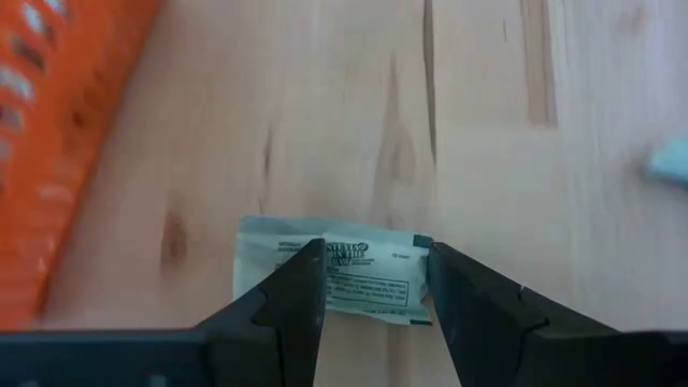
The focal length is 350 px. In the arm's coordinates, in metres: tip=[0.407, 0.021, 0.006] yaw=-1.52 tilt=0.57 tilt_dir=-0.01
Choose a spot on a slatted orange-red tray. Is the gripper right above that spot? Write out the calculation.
Slatted orange-red tray: at (72, 41)
Where the gripper would land: (379, 257)
Gap right in the picture ≈ -0.082 m
Gap up in the picture ≈ 0.054 m
Picture right, in the arm's axes = (cos(yaw), sin(yaw)) = (cos(-1.52), sin(-1.52)) = (0.051, -0.999)
Picture up, in the arm's axes = (-sin(yaw), cos(yaw)) = (0.999, 0.051)
Move = gap right · picture right + gap up · picture up = -0.082 · (0.051, -0.999) + 0.054 · (0.999, 0.051) = (0.050, 0.085) m
New position = tip + move = (0.407, 0.021) + (0.050, 0.085) = (0.457, 0.106) m
Distance to move = √(0.050² + 0.085²) = 0.099 m
Lined up (within 0.02 m)? 0.099 ≥ 0.02, so no
